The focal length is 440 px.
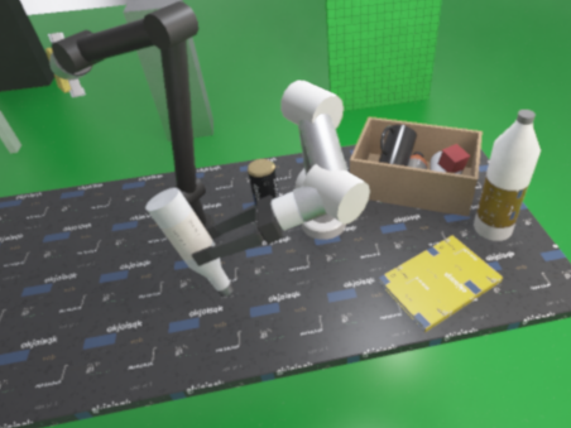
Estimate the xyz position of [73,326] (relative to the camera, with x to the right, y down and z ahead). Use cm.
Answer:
(-42.4, 22.6, 94.6)

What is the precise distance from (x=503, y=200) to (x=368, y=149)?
430 millimetres

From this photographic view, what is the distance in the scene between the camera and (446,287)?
880 mm

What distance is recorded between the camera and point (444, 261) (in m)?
0.93

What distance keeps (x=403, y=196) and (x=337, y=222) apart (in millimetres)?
188

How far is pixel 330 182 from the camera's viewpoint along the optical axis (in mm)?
743

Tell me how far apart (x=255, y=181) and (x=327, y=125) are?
31.3 centimetres

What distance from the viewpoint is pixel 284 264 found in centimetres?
99.5

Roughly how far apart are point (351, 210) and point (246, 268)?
0.34 meters

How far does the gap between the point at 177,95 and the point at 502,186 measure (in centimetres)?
65.8

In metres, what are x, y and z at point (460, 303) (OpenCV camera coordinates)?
(0.349, 0.179, 0.848)

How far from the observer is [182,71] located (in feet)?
2.42

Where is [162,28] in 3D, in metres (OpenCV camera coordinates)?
(-0.180, -0.275, 0.660)

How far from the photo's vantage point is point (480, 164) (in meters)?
1.17

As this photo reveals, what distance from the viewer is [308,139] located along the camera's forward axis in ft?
2.61

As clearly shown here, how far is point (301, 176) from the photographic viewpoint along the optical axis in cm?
98.2

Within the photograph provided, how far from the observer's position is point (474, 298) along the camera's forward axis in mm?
864
